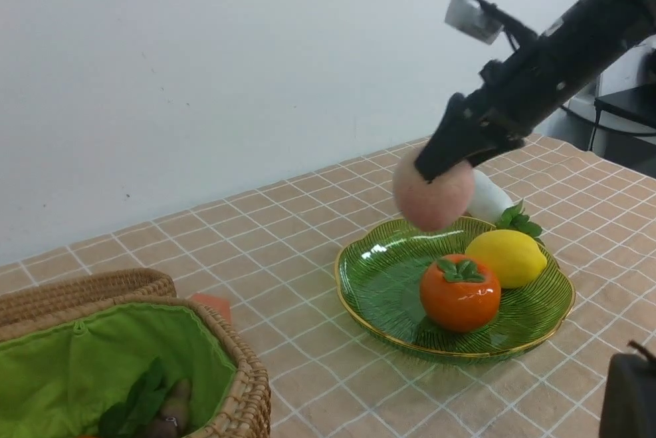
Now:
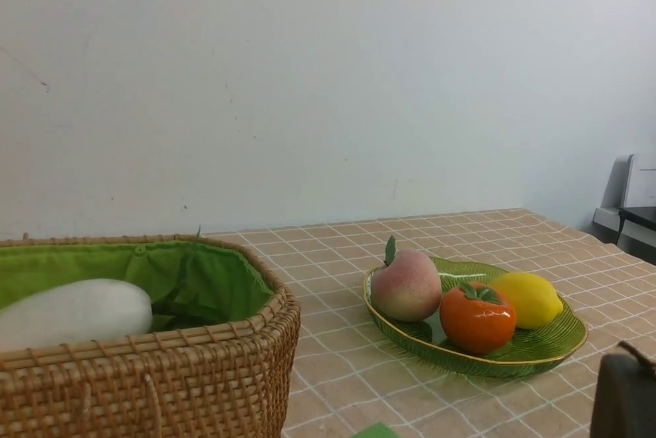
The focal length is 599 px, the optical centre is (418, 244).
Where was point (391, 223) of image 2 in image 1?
[356, 167]
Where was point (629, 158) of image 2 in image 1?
hidden
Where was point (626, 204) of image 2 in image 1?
[601, 91]
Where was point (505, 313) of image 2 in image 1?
[488, 289]
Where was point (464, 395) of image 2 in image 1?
[455, 387]
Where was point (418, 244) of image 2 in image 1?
[387, 190]
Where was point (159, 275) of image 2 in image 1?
[107, 343]
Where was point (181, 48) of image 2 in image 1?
[79, 24]
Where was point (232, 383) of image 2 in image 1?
out of view
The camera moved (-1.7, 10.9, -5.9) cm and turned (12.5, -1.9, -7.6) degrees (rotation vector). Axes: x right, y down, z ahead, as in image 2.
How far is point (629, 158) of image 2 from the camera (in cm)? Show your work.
Match in image 1: hidden, so can't triangulate
Depth ≈ 140.5 cm
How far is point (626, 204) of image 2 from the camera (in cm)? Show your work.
Match in image 1: (601, 91)
Lens distortion: small
With the camera's turn undone = (601, 91) rotated by (-12.5, 1.9, 7.6) degrees = (628, 250)
Disparity in y = 250 - 204 = 46 px
Pixels from centre = 250 - 244 = 6 px
Depth = (focal length * move down - pixels from centre * move ahead) / disparity = (599 * 10.9 - 6 * (-5.9)) / 46 = (6529.1 - (-35.4)) / 46 = 6564.5 / 46 = 142.7 cm
